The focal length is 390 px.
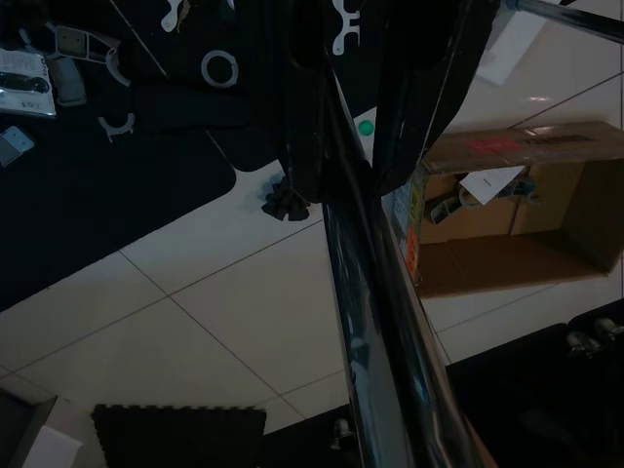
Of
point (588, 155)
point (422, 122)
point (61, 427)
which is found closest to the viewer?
point (422, 122)

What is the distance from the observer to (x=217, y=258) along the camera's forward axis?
878mm

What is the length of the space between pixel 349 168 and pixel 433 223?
78.3 centimetres

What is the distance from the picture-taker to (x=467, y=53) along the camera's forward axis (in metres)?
0.064

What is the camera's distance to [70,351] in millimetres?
1001

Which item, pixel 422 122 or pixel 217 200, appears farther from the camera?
pixel 217 200

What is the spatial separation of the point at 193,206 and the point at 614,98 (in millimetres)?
872

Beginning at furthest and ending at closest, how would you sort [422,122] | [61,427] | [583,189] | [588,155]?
[61,427], [583,189], [588,155], [422,122]

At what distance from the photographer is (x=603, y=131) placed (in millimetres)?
741

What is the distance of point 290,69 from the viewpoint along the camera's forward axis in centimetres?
6.3

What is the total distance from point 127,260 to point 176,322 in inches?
8.56

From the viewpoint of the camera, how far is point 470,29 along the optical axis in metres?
0.060

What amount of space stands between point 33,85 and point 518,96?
0.858m

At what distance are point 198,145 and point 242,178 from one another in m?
0.105

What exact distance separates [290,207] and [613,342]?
103.2 cm

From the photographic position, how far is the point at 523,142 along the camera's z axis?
720 millimetres

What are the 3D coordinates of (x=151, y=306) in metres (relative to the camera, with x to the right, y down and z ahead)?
(-0.381, 0.171, 0.938)

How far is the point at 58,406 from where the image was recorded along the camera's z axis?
3.614ft

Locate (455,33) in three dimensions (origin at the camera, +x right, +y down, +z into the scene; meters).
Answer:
(0.024, -0.032, 0.061)

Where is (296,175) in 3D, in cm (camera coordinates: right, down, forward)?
(-0.3, -1.4, 9.3)

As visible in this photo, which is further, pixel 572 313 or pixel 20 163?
pixel 572 313

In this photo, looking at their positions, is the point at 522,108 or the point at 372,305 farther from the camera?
the point at 522,108

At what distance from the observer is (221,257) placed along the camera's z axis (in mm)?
877
